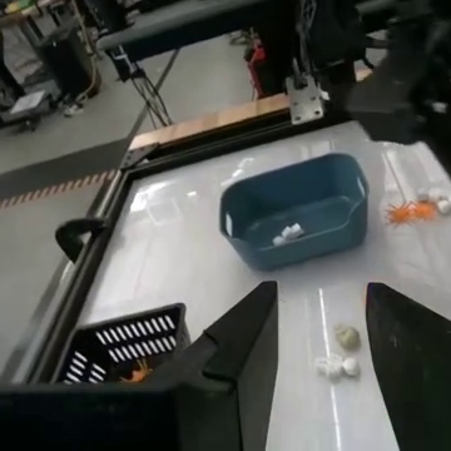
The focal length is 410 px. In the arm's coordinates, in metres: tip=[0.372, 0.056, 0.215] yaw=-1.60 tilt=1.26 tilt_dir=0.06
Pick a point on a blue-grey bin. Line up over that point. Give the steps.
Blue-grey bin: pixel (296, 213)
Spot straight below the gripper: below the picture
Gap right in the picture ≈ -0.056 m
Gap up in the picture ≈ 0.317 m
Picture right, in the arm's axes = (cos(yaw), sin(yaw)) = (cos(-1.60), sin(-1.60)) = (-0.029, -1.000)
Picture up, in the arm's axes = (-sin(yaw), cos(yaw)) = (1.000, -0.029)
Move = gap right × picture right + gap up × picture up = -0.056 × (-0.029, -1.000) + 0.317 × (1.000, -0.029) = (0.319, 0.047) m
Target = tip + move = (0.372, 0.056) + (0.319, 0.047) = (0.691, 0.103) m
Length of the move = √(0.319² + 0.047²) = 0.322 m
Already lined up (within 0.02 m)? 0.322 ≥ 0.02, so no
